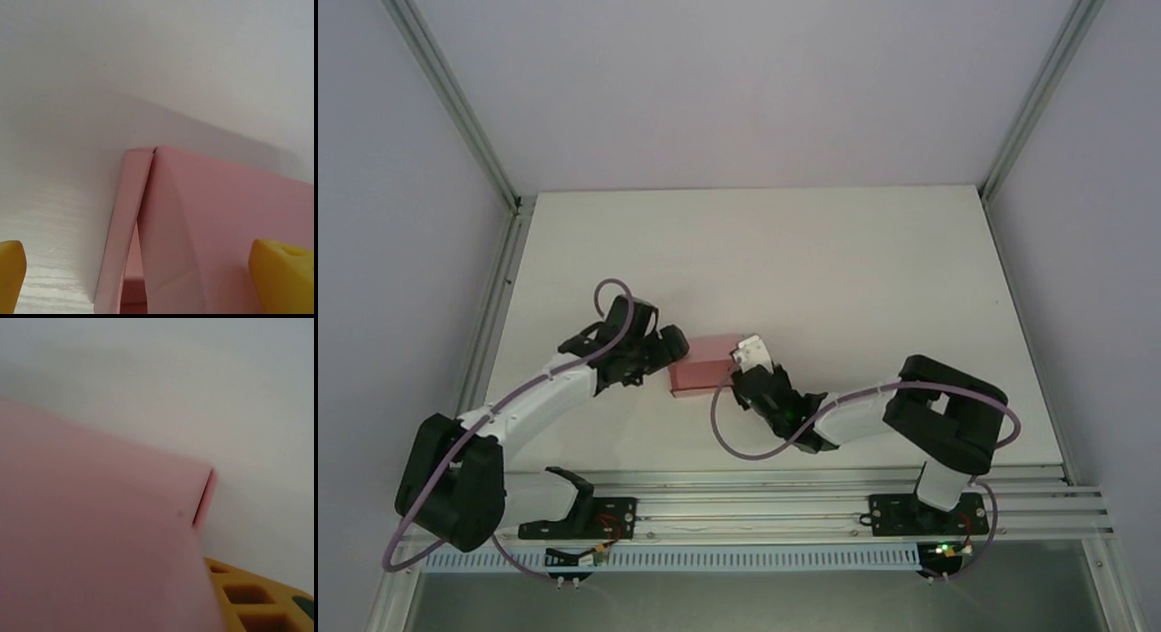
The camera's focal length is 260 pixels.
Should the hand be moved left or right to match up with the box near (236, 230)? Right.
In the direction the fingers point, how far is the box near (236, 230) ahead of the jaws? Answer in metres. Approximately 0.021 meters.
